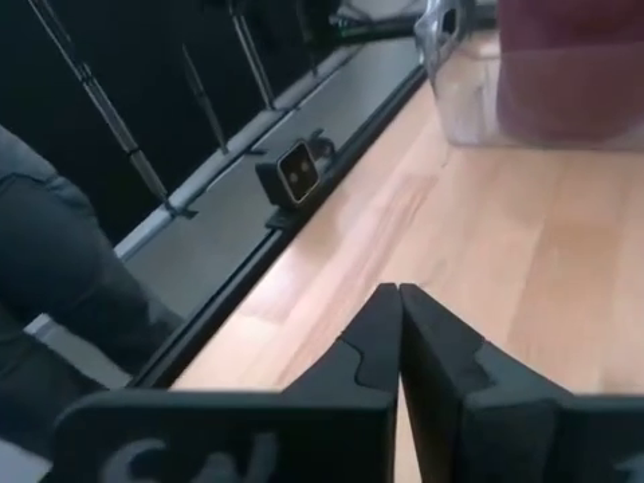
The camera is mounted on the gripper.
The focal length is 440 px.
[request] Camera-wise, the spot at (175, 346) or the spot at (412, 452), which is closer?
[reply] The spot at (412, 452).
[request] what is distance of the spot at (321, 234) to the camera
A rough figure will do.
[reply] 374 millimeters.
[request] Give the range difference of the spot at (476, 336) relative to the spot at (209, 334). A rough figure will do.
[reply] -252 millimeters.
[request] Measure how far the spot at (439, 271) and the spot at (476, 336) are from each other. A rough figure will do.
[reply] 224 millimeters.
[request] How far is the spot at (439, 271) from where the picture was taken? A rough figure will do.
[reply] 293 millimeters.
